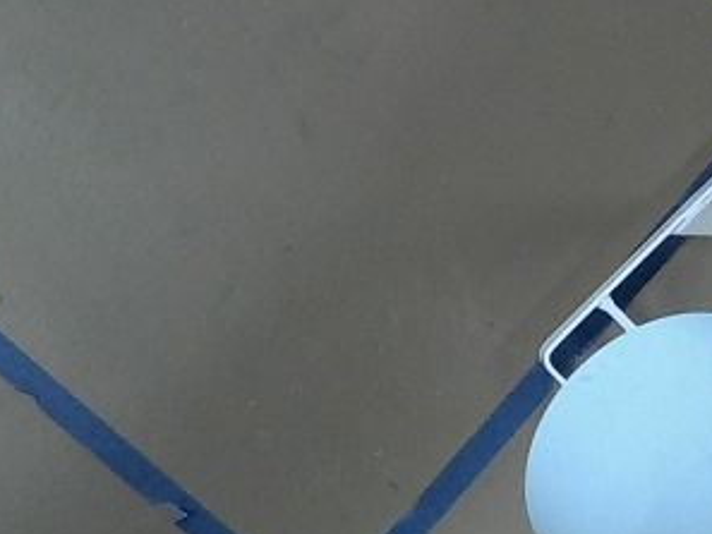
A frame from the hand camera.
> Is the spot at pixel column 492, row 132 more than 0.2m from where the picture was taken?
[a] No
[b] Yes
[b]
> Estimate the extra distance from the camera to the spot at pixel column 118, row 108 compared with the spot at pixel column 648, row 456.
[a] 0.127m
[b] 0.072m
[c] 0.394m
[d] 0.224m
[a]
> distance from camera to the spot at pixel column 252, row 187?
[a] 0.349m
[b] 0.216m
[a]
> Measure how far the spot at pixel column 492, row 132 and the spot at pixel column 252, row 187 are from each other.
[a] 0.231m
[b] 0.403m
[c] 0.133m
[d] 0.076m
[d]
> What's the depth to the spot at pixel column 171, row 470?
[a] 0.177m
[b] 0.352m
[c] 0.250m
[b]
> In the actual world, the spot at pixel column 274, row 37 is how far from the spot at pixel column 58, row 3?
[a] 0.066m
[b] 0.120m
[a]
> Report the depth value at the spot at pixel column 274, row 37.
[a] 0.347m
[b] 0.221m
[a]
